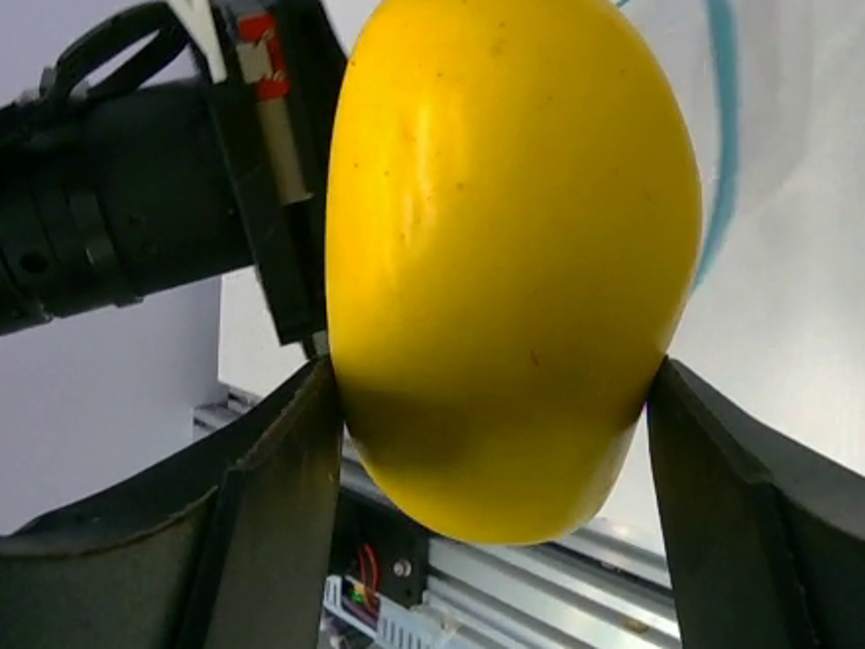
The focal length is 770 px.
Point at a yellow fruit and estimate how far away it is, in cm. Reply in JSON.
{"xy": [514, 227], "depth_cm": 10.8}
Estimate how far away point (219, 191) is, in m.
0.20
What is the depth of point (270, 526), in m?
0.09
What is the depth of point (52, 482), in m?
0.78
